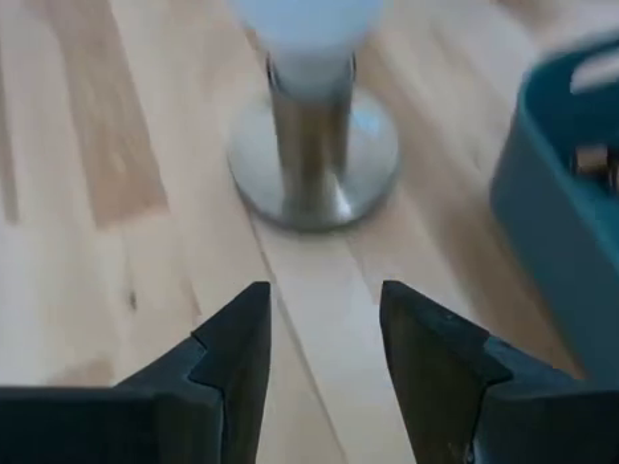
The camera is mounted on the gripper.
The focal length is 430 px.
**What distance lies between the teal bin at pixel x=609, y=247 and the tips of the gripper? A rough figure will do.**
~11 cm

